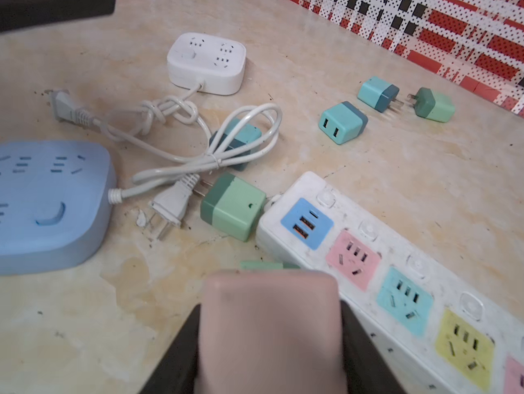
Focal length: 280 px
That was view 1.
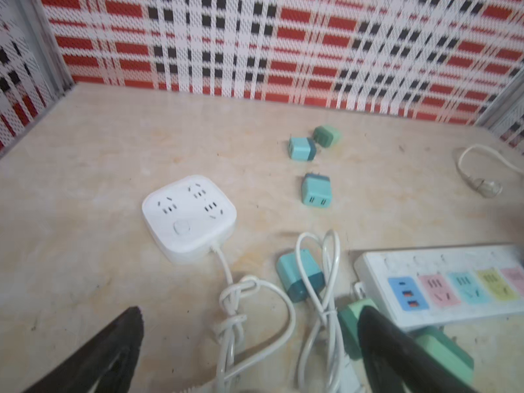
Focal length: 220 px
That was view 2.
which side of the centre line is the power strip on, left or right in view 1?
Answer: right
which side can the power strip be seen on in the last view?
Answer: right
